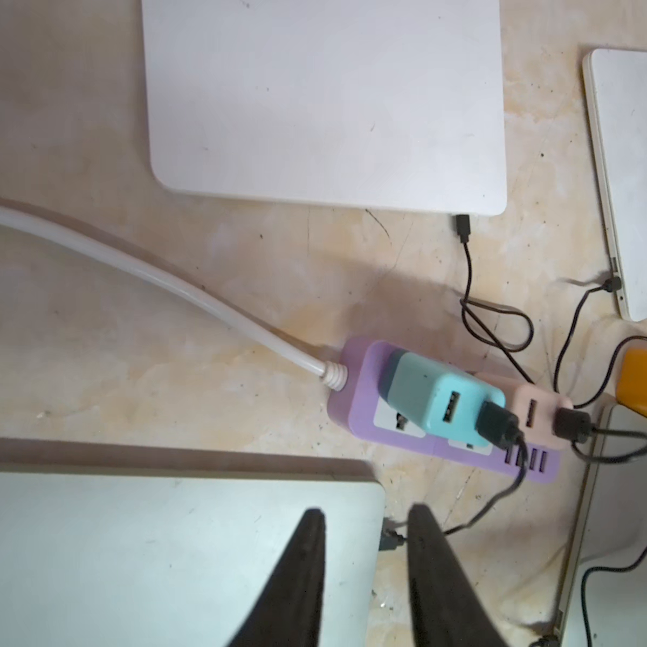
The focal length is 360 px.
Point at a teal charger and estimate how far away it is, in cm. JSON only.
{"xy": [439, 396], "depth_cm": 14.7}
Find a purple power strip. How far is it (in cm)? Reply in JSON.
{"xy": [364, 356], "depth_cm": 18.4}
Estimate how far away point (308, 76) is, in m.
0.188
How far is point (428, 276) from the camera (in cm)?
23.5
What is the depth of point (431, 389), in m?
0.148
